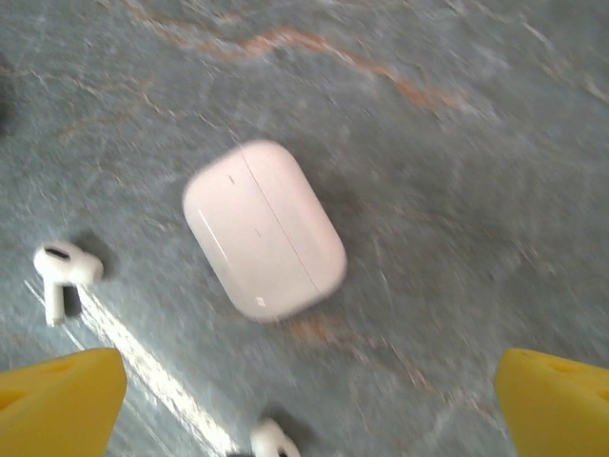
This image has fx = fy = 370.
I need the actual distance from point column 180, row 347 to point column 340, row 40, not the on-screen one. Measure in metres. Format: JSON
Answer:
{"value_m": 0.135}
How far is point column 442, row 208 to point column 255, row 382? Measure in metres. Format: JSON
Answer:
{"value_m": 0.099}
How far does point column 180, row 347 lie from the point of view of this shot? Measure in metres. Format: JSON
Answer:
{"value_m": 0.147}
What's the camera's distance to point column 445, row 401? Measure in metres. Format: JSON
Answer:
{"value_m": 0.143}
